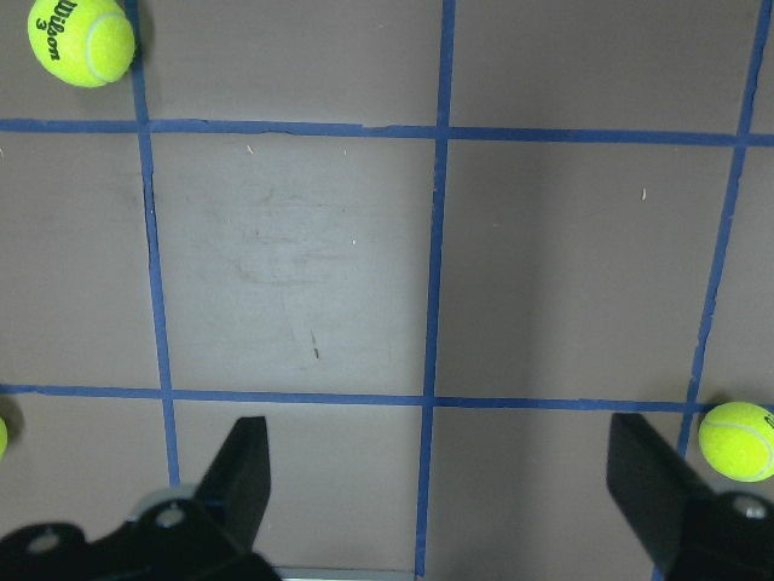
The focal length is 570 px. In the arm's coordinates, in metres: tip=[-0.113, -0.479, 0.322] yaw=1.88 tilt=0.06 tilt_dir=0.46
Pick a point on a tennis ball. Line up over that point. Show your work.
Tennis ball: at (81, 39)
Spot straight below the gripper: (415, 233)
Error right in the image ≈ -0.220 m
Error up in the image ≈ 0.145 m
Image right, in the arm's axes = (cos(yaw), sin(yaw)) = (cos(1.88), sin(1.88)) = (-0.304, 0.953)
Image up, in the arm's axes = (-sin(yaw), cos(yaw)) = (-0.953, -0.304)
Move = error right × image right + error up × image up = -0.220 × (-0.304, 0.953) + 0.145 × (-0.953, -0.304) = (-0.071, -0.254) m
New position = tip + move = (-0.113, -0.479) + (-0.071, -0.254) = (-0.184, -0.733) m
Distance to move = √((-0.071)² + (-0.254)²) = 0.264 m
Lined up already (within 0.02 m)? 0.264 ≥ 0.02, so no
